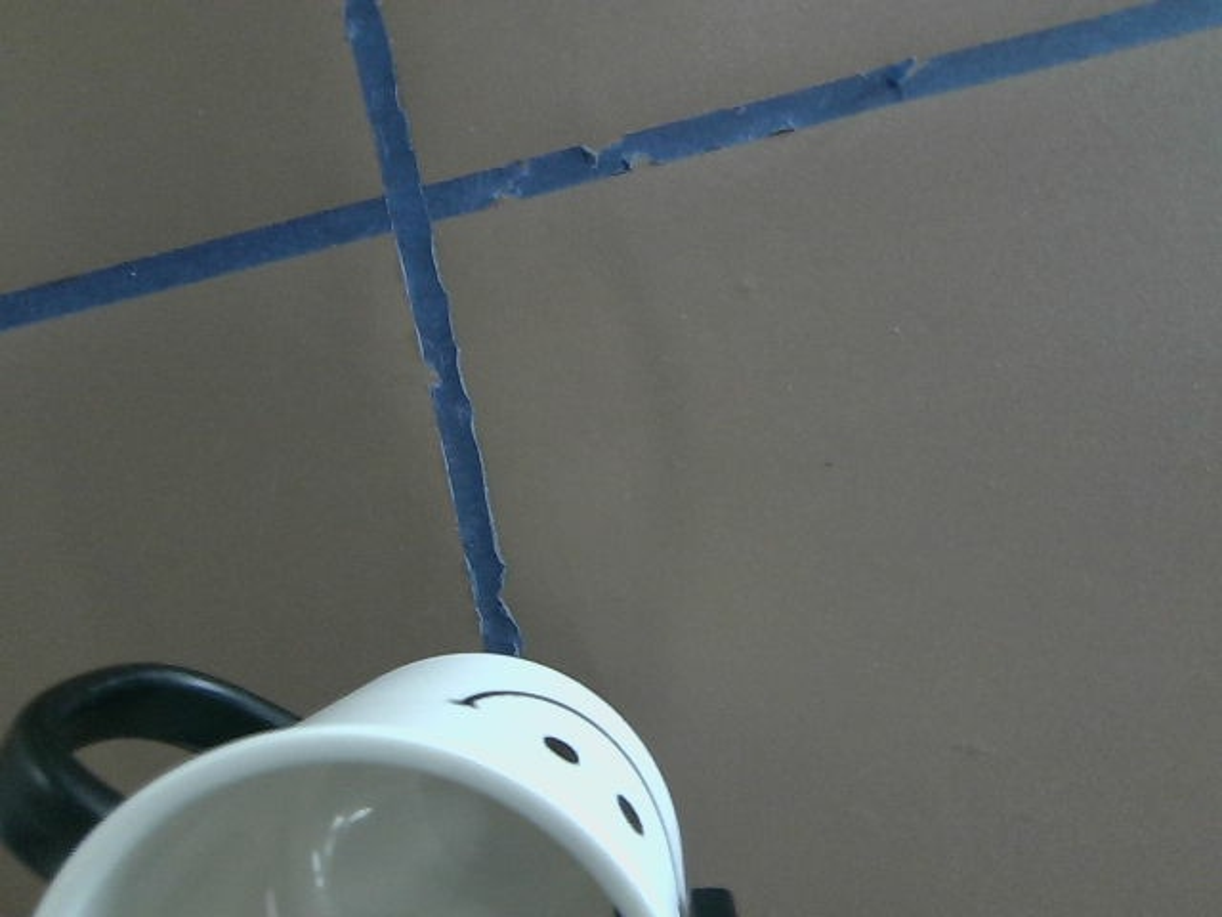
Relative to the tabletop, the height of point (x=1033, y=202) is 0.0 cm.
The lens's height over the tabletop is 22.2 cm.
